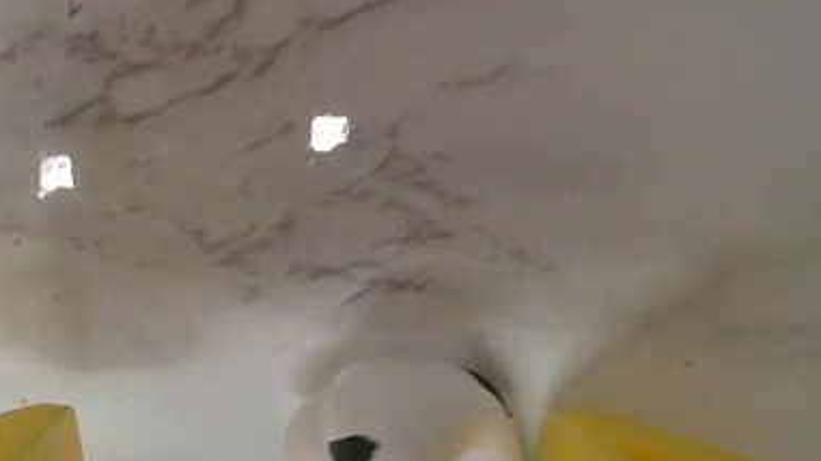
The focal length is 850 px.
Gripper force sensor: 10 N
Fingertips to the spot at pixel <391, 431>: how far (metres)?
0.013 meters in a straight line.
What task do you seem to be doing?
I seem to be reaching for a small white rounded object on a marbled surface.
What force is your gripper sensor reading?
My gripper force sensor reads 10 N.
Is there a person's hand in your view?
No, there isn't.
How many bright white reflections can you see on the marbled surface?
Two reflections.
